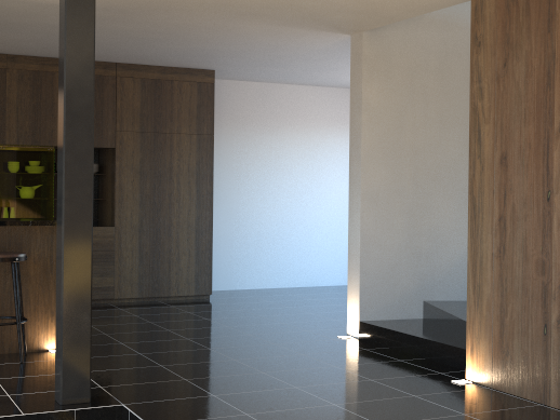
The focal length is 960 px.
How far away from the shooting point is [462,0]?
6838mm

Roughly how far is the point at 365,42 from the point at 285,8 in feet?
4.02

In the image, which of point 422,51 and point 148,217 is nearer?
point 422,51

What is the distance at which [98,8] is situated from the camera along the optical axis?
763 centimetres

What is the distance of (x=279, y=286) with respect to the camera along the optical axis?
12726 millimetres

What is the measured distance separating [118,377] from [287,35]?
139 inches

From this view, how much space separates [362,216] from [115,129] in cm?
372

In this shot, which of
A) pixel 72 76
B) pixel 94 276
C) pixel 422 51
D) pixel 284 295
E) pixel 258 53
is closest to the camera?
pixel 72 76

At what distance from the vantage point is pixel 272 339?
837 centimetres

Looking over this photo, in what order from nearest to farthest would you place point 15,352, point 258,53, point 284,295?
point 15,352 < point 258,53 < point 284,295

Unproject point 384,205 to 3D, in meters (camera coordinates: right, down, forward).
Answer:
(0.92, -0.04, 8.44)

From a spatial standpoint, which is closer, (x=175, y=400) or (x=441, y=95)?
(x=175, y=400)

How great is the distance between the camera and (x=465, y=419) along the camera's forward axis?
5.41 m

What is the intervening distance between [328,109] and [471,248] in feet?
22.0

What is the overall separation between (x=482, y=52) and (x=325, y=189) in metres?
6.71

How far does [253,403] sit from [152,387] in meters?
0.84

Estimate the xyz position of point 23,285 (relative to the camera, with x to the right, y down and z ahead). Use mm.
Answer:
(-1986, 588, 7759)

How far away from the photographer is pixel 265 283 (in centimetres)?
1265

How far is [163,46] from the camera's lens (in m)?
9.62

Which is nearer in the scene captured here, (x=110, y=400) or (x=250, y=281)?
(x=110, y=400)

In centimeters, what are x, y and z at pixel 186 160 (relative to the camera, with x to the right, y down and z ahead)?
(-107, -58, 1126)

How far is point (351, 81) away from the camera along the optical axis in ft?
28.0

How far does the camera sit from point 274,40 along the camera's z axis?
899 centimetres
